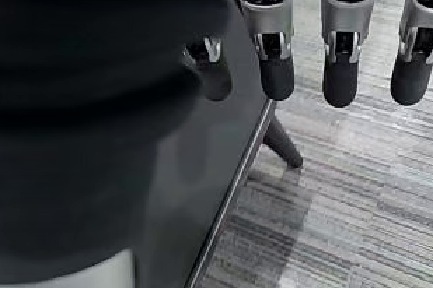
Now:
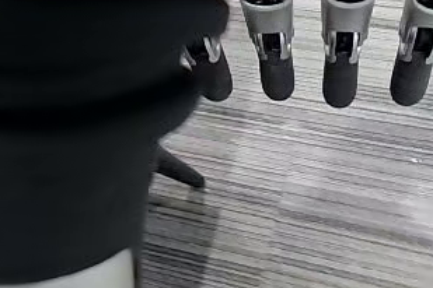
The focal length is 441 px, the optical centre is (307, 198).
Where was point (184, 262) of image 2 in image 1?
[270, 241]
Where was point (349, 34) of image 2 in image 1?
on the gripper
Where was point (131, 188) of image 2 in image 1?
on the gripper
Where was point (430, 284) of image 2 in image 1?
out of view
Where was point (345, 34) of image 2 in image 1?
on the gripper
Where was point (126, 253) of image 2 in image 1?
on the gripper
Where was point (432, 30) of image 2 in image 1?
on the gripper
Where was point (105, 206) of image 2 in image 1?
on the gripper
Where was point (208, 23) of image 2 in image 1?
on the gripper
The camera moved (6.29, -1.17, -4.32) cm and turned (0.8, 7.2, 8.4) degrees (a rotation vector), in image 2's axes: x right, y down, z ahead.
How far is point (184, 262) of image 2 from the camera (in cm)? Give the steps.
Match in image 1: (270, 241)
Lens distortion: small
With the camera's turn undone = (270, 241) rotated by (-0.8, -7.2, -8.4) degrees = (221, 257)
Disparity in x = 221 − 184 = 37 px
Pixels from centre = 221 − 307 = -86 px
Depth = (focal length × move right − pixels from centre × move ahead) ÷ disparity = (441 × 6.29 − (-86) × (-4.32)) ÷ 37 = (2773.89 − 371.52) ÷ 37 = 2402.37 ÷ 37 = 64.9 cm
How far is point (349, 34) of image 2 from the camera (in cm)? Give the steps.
Match in image 1: it moves with the camera, so can't triangulate
Depth by eye ≈ 14.9 cm
